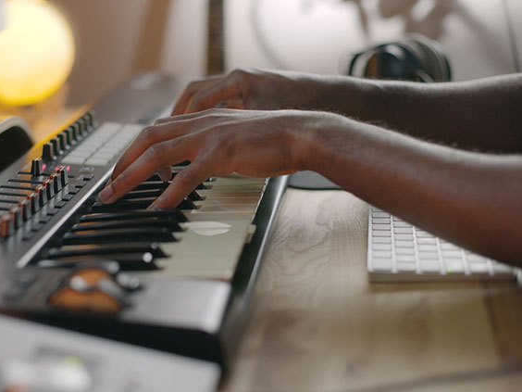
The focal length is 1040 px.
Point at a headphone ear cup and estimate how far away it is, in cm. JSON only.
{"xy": [429, 56], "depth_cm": 142.8}
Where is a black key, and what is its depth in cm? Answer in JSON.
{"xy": [112, 257], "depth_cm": 85.7}
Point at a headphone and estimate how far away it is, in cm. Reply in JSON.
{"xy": [403, 61], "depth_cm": 140.5}
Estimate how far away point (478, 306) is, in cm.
85.0
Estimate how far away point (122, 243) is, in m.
0.886
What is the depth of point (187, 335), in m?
0.757
